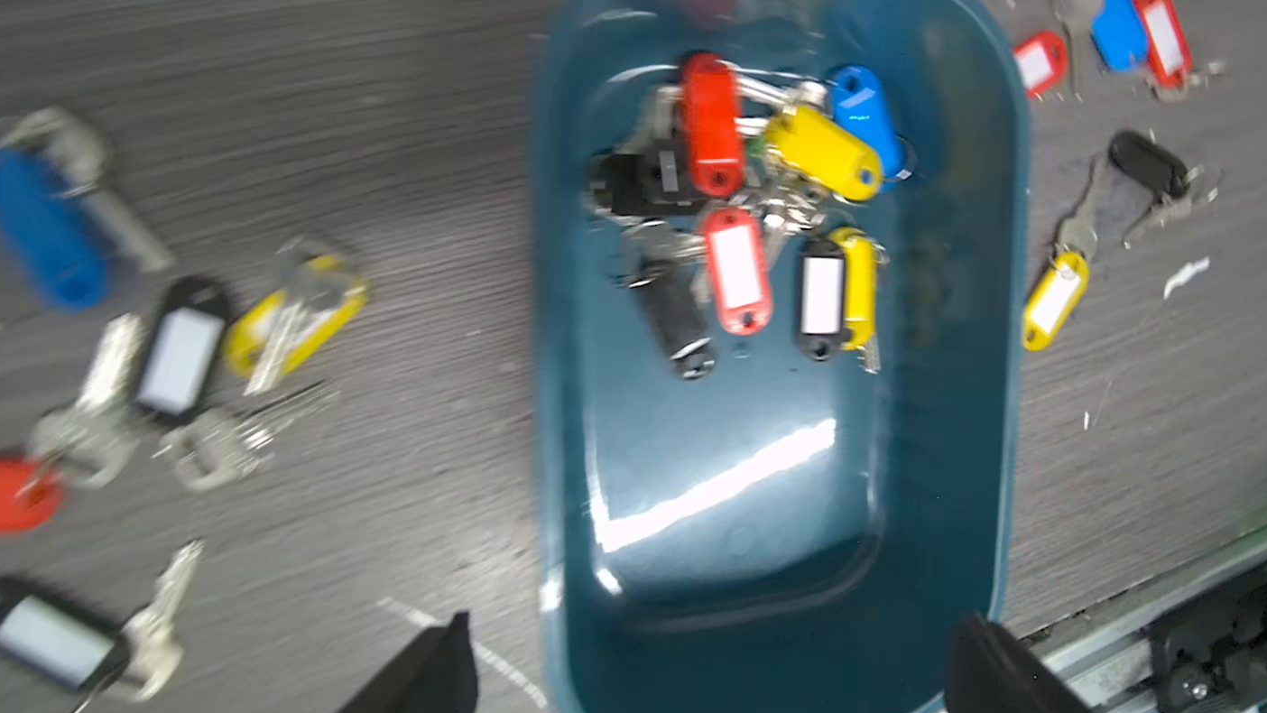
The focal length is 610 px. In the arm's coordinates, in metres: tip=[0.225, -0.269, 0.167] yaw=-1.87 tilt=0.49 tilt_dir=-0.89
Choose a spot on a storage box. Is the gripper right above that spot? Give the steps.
Storage box: pixel (970, 359)
Spot straight below the gripper: (589, 431)
Offset right in the picture: about 0.136 m
Offset up in the picture: about 0.027 m
Picture right, in the arm's axes = (cos(yaw), sin(yaw)) = (cos(-1.87), sin(-1.87)) = (-0.295, -0.956)
Picture up, in the arm's axes = (-sin(yaw), cos(yaw)) = (0.956, -0.295)
Move = offset right * picture right + offset up * picture up = 0.136 * (-0.295, -0.956) + 0.027 * (0.956, -0.295) = (-0.014, -0.138) m
New position = tip + move = (0.225, -0.269) + (-0.014, -0.138) = (0.211, -0.407) m
Length of the move = sqrt((-0.014)^2 + (-0.138)^2) = 0.139 m
Lined up (within 0.02 m)? 0.139 >= 0.02, so no
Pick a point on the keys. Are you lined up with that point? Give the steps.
Keys: pixel (731, 267)
Spot straight below the gripper: (589, 431)
Offset right in the picture: about 0.056 m
Offset up in the picture: about 0.060 m
Picture right, in the arm's axes = (cos(yaw), sin(yaw)) = (cos(-1.87), sin(-1.87)) = (-0.295, -0.956)
Picture up, in the arm's axes = (-sin(yaw), cos(yaw)) = (0.956, -0.295)
Move = offset right * picture right + offset up * picture up = 0.056 * (-0.295, -0.956) + 0.060 * (0.956, -0.295) = (0.041, -0.071) m
New position = tip + move = (0.225, -0.269) + (0.041, -0.071) = (0.266, -0.340) m
Length of the move = sqrt(0.041^2 + (-0.071)^2) = 0.082 m
Lined up (within 0.02 m)? 0.082 >= 0.02, so no
